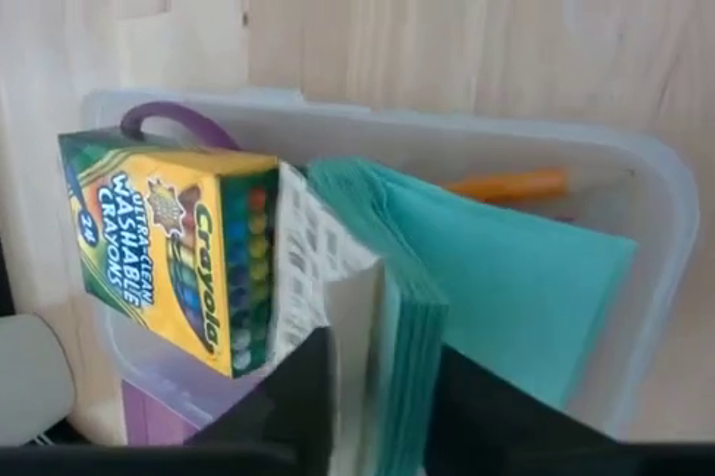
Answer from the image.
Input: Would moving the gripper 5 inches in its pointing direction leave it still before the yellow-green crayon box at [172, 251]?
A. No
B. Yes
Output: A.
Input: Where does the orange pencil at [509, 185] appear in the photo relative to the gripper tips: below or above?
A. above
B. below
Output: A.
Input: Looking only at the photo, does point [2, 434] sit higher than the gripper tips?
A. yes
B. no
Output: B.
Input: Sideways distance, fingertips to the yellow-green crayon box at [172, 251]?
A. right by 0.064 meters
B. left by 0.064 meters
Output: B.
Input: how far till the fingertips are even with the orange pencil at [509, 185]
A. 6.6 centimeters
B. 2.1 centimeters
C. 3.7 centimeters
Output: C.
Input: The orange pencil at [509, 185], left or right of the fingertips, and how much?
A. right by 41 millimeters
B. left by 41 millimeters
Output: A.
